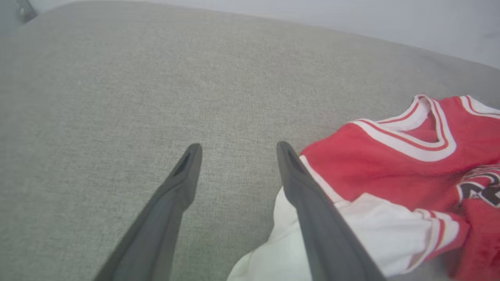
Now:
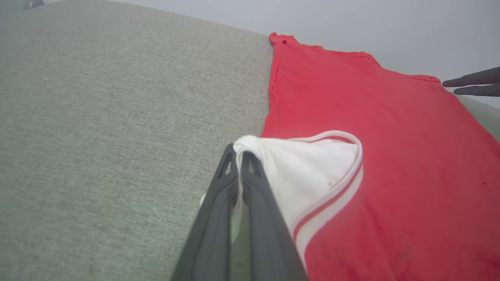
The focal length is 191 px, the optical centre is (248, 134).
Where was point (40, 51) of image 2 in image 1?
[65, 59]
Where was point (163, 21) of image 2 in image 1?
[163, 16]
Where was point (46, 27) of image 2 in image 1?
[60, 35]
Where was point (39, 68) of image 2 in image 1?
[70, 75]
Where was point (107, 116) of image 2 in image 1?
[142, 108]
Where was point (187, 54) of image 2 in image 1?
[193, 47]
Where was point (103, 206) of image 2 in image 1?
[160, 176]
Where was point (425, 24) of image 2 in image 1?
out of view
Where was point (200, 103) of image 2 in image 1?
[215, 89]
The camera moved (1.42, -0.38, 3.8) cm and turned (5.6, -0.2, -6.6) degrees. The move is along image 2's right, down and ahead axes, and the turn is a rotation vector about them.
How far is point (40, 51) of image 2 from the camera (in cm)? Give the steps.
In image 1: (65, 59)
Lens distortion: too large to triangulate
Estimated depth ≈ 19.6 cm
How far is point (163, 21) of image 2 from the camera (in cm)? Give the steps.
In image 1: (163, 16)
Lens distortion: small
Without the rotation = (163, 16) rotated by (-5.6, 0.2, 6.6) degrees = (181, 32)
Disparity in x = 181 - 163 = 18 px
Pixels from centre = 181 - 248 = -67 px
Depth = (focal length × move right - pixels from centre × move ahead) / disparity = (191 × 1.42 - (-67) × 3.8) / 18 = (271.22 - (-254.6)) / 18 = 525.82 / 18 = 29.2 cm
